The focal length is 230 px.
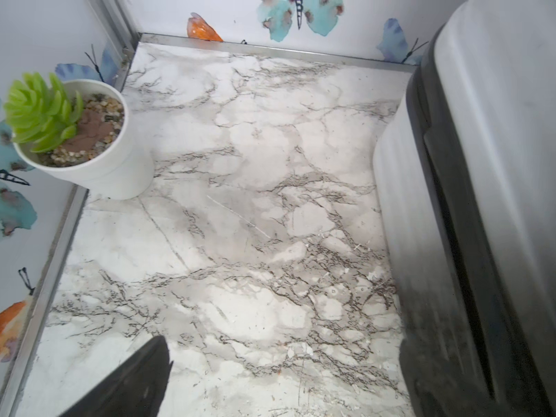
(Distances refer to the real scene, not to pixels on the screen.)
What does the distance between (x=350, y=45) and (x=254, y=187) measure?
0.27 metres

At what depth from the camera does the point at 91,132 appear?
209 millimetres

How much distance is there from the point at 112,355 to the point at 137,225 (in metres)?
0.12

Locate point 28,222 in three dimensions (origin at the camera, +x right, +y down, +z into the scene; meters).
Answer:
(-0.273, 0.014, 0.257)

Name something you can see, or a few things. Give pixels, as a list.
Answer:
- zippers (463,253)

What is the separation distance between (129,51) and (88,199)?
0.746ft

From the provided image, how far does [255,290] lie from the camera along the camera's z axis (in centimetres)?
25.1

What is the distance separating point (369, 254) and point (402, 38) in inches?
12.18

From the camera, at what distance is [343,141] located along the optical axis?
0.32 m

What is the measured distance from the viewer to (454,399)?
64 millimetres

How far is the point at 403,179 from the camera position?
0.761 ft

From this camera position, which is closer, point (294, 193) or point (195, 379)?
point (195, 379)

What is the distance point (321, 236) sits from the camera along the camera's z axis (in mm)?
275

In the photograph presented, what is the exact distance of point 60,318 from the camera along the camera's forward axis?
23.2 centimetres

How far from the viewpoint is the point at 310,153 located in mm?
311

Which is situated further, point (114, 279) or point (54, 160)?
point (114, 279)

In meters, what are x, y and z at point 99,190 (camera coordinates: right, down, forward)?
(-0.181, -0.017, 0.239)

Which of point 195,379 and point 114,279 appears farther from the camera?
point 114,279
